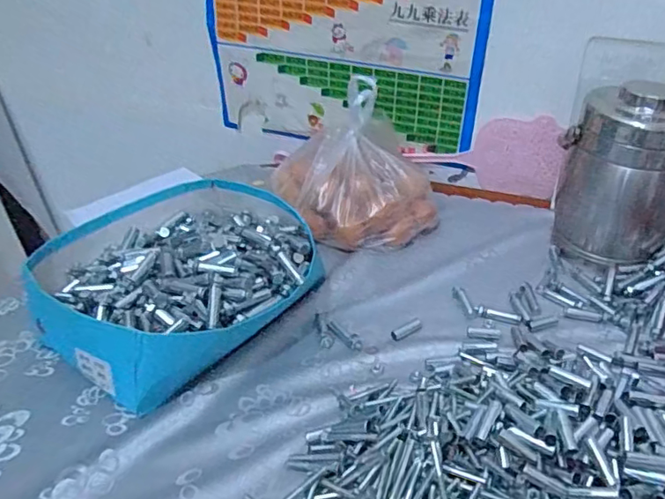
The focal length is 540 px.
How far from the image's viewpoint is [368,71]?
87.9cm

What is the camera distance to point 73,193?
4.437ft

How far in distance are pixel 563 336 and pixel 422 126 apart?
0.45 m

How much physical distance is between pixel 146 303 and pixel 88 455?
143 mm

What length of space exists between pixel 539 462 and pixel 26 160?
4.161 feet

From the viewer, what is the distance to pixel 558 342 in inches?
23.14

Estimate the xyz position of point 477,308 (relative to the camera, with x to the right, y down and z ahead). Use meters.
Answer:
(0.180, 0.072, 0.646)

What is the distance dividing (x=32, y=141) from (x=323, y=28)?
781 mm

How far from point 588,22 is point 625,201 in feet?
0.88

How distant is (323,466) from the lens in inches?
18.78

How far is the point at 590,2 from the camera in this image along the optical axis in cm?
71.3

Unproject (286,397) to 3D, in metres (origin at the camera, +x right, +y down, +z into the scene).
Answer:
(-0.043, 0.150, 0.558)

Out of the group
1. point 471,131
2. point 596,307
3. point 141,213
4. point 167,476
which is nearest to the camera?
point 167,476

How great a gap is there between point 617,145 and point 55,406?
2.246 feet

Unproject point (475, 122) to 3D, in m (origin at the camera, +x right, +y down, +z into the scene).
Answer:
(0.237, -0.209, 0.861)

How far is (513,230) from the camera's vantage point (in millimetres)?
781

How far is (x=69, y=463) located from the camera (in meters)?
0.51

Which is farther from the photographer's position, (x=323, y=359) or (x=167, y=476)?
(x=323, y=359)

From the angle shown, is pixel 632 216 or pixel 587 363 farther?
pixel 632 216

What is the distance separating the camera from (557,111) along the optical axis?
0.80 m

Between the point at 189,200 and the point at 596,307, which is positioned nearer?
the point at 596,307

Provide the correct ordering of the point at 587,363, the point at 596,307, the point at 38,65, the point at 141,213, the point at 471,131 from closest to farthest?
the point at 587,363, the point at 596,307, the point at 141,213, the point at 471,131, the point at 38,65

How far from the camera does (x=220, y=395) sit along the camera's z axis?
56.3 cm
